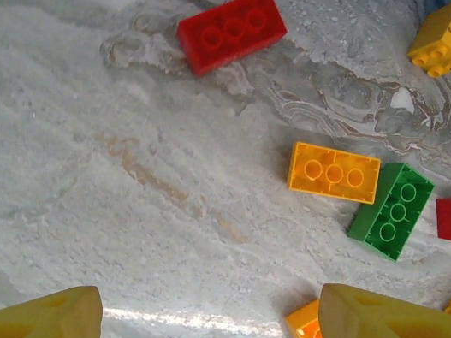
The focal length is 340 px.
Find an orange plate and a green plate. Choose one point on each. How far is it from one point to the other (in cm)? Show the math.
Orange plate: pixel (335, 173), depth: about 22.8 cm
Green plate: pixel (390, 212), depth: about 23.4 cm
Difference in the image plane: about 5.0 cm
Depth difference = 23.4 - 22.8 = 0.6 cm
Straight-line distance = sqrt(difference in the image plane^2 + depth difference^2) = sqrt(5.0^2 + 0.6^2) = 5.0 cm
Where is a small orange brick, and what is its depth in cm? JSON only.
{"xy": [307, 332], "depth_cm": 22.3}
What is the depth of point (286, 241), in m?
0.24
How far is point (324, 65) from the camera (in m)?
0.25
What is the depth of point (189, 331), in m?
0.23
